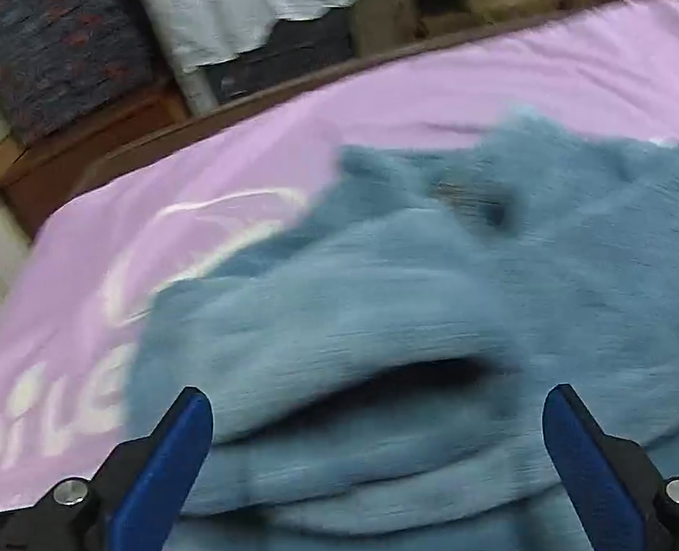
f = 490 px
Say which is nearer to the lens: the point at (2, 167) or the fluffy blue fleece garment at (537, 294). the fluffy blue fleece garment at (537, 294)
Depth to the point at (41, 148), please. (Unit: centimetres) 116.8 cm
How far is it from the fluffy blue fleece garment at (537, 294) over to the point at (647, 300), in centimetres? 5.0 cm
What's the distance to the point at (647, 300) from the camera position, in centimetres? 17.5 cm
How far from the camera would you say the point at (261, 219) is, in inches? 13.8 in
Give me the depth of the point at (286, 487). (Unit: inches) 5.8 in
